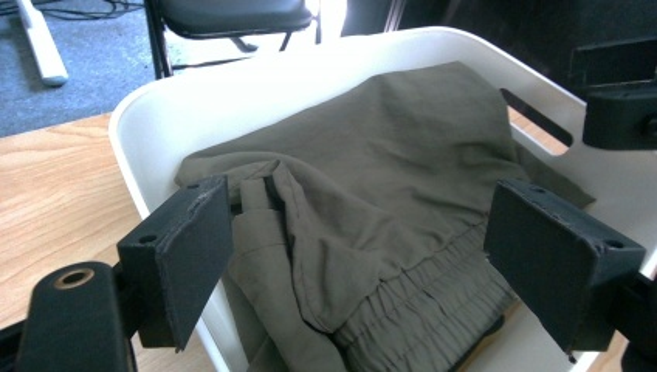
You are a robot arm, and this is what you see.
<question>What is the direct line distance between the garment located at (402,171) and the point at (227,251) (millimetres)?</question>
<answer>About 188 millimetres, straight-line.</answer>
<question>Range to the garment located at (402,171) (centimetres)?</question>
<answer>25.9 centimetres or so.</answer>
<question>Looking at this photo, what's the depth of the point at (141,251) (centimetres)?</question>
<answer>6.3 centimetres or so.</answer>
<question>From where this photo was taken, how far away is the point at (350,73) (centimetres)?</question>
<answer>Estimated at 24.9 centimetres.</answer>
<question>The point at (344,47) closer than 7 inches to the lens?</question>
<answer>No.</answer>
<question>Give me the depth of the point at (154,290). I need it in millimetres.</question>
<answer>It's about 65 millimetres away.</answer>
